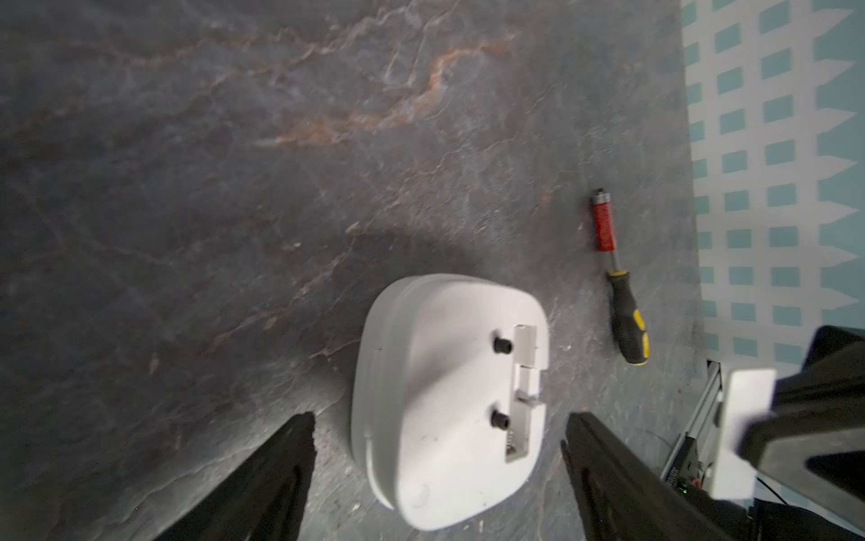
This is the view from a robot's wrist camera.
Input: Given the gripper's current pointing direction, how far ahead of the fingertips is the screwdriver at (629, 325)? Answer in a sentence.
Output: The remaining forward travel before the fingers are even with the screwdriver at (629, 325) is 16.0 centimetres.
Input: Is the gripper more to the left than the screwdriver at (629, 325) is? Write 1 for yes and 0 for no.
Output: 1
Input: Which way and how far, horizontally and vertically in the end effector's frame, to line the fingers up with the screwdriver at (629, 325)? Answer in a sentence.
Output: In the gripper's own frame, pointing the fingers straight at the screwdriver at (629, 325) calls for a shift of 17.6 centimetres right and 8.5 centimetres down.
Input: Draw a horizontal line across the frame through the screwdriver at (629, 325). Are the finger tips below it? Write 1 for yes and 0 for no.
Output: 1.
